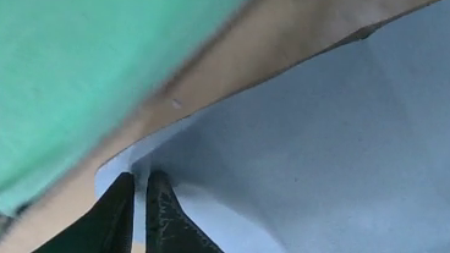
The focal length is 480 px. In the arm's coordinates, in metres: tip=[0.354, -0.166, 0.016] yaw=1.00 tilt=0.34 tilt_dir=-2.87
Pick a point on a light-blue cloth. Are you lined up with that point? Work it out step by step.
Light-blue cloth: at (391, 159)
Spot straight below the gripper: (144, 178)
Offset right in the image ~ 0.068 m
Offset up in the image ~ 0.022 m
Image right, in the arm's axes = (cos(yaw), sin(yaw)) = (cos(1.00), sin(1.00)) = (0.540, 0.841)
Image up, in the arm's axes = (-sin(yaw), cos(yaw)) = (-0.841, 0.540)
Move = offset right * image right + offset up * image up = 0.068 * (0.540, 0.841) + 0.022 * (-0.841, 0.540) = (0.018, 0.069) m
Target = tip + move = (0.354, -0.166) + (0.018, 0.069) = (0.372, -0.097) m
Distance to move = sqrt(0.018**2 + 0.069**2) = 0.071 m
Lined up (within 0.02 m)? 0.071 >= 0.02, so no
